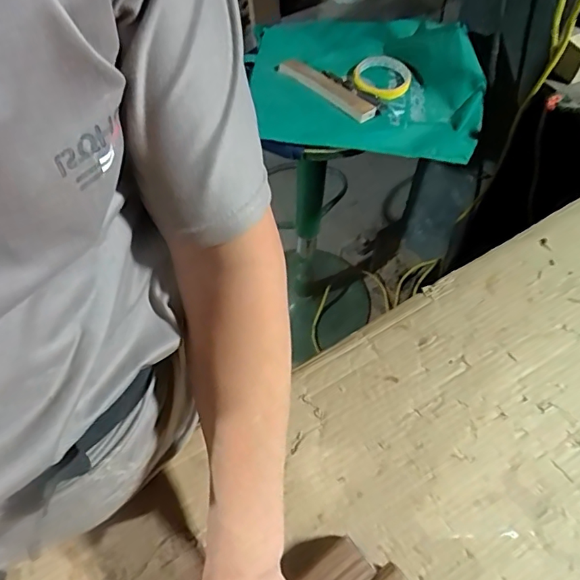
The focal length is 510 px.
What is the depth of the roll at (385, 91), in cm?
82.6
